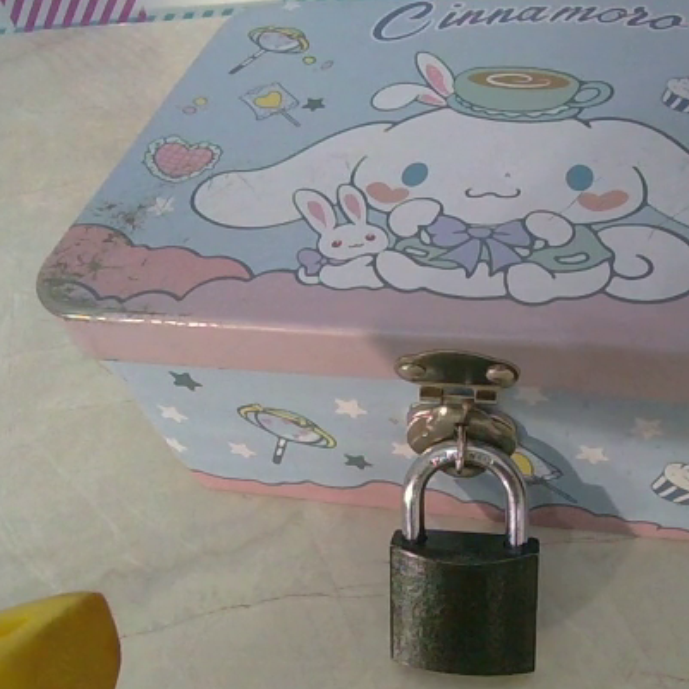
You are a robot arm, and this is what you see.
The gripper is lined up with the tin at (243, 396) once it moves 4.4 centimetres to the left and 0.4 centimetres up.
The left/right displacement of the padlock at (464, 602) relative to the tool tip is 0.4 centimetres to the right.
